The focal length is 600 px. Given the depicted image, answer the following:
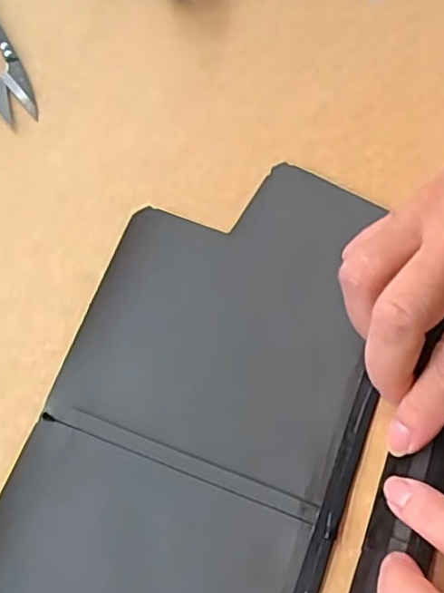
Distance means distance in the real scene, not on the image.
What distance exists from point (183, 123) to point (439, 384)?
173 mm

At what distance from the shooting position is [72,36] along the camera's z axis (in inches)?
12.59

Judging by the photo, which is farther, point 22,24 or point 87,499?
point 22,24

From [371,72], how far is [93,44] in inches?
5.72

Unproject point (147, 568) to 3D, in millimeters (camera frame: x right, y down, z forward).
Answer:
(-30, 110, 241)

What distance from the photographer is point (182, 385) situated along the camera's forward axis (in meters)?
0.261

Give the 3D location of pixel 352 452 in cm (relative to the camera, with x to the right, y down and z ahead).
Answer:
(5.4, 6.4, 24.9)

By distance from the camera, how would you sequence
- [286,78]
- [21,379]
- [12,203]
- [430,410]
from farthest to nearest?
[286,78]
[12,203]
[21,379]
[430,410]

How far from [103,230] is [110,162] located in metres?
0.037

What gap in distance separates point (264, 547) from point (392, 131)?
203mm

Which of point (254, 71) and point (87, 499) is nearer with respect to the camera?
point (87, 499)

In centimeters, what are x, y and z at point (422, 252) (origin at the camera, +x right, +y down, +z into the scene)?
(7.3, -1.6, 22.3)

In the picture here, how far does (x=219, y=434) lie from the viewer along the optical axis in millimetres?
253

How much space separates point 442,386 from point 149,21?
238 mm

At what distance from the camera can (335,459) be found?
0.249 meters

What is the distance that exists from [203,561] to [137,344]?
94 millimetres

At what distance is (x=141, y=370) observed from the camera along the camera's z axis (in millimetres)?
262

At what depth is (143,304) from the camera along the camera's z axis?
0.273m

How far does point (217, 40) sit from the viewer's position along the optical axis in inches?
12.65

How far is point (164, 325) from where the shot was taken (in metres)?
0.270

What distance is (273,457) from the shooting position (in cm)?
25.1

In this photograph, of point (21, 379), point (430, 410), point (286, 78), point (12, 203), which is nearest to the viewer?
point (430, 410)
